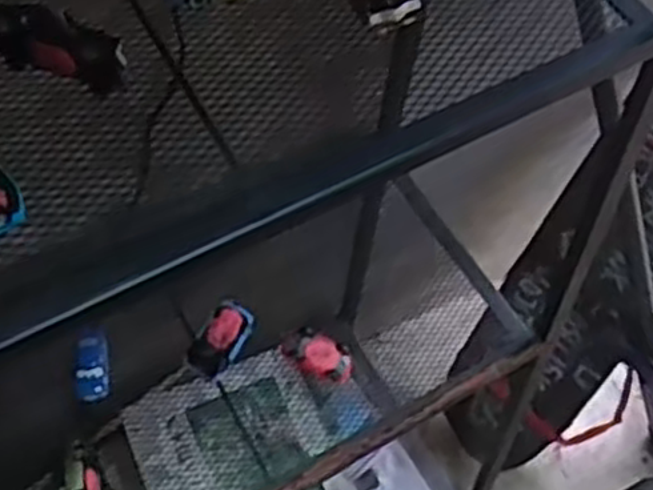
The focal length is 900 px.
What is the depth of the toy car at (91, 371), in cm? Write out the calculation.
Endpoints: (92, 331), (92, 403)
Actual size: about 6.3 cm
Size in pixels = 403 - 331 = 72 px
Depth = focal length * actual size / size in pixels = 900 * 6.3 / 72 = 78.8 cm
